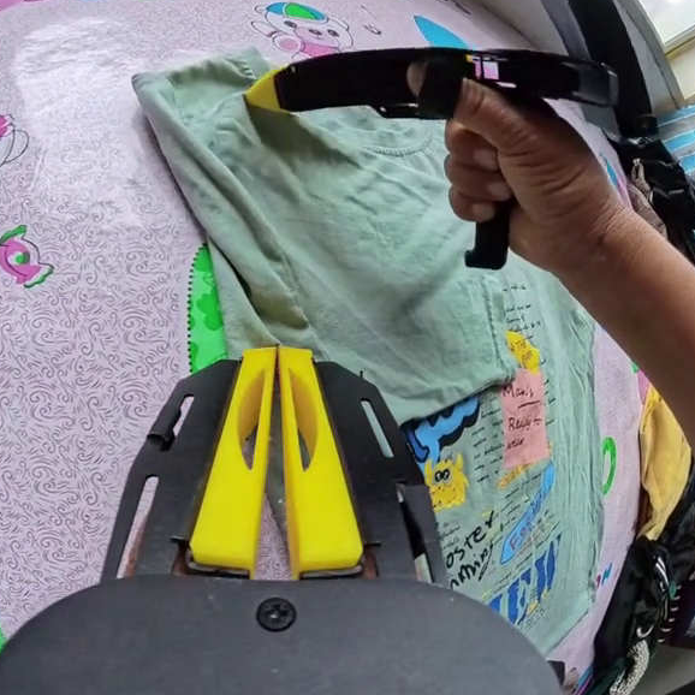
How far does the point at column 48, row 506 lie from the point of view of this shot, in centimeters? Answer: ~11.6 cm
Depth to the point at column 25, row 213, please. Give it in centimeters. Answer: ~12.7 cm
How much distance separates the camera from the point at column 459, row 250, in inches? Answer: ~11.0 in
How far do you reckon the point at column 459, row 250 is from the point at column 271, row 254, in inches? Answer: ~6.6 in
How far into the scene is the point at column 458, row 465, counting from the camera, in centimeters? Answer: ~25.0 cm
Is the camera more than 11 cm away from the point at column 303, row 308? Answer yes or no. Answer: yes
